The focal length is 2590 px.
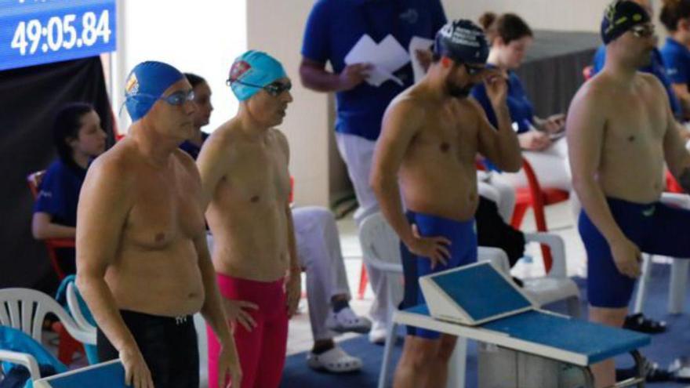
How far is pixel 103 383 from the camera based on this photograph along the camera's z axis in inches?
244

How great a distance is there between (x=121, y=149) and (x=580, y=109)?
11.2 ft

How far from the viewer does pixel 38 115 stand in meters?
13.2

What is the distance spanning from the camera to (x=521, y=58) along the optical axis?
15016mm

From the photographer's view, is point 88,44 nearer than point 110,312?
No

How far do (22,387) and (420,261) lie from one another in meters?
1.73

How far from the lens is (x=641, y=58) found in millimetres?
9937

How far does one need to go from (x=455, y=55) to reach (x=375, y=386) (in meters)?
2.86

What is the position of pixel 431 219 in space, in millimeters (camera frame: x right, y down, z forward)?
(307, 92, 9164)

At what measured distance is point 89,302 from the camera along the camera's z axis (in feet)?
21.1

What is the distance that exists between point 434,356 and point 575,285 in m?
3.05

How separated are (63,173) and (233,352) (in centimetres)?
486

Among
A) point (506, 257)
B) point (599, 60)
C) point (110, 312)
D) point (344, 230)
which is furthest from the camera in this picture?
point (344, 230)

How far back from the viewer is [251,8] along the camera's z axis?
1786 centimetres

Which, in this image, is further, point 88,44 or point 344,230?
point 344,230

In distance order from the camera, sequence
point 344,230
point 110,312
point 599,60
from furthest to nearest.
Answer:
1. point 344,230
2. point 599,60
3. point 110,312

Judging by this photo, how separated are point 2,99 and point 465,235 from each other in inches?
168

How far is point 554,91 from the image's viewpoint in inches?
915

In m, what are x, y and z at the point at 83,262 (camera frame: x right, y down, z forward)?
(-0.65, 0.17, 6.46)

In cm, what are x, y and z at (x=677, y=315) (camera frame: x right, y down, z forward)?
(179, 65, 1391)

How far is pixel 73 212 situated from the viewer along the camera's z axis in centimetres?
1212

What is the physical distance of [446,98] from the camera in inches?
361
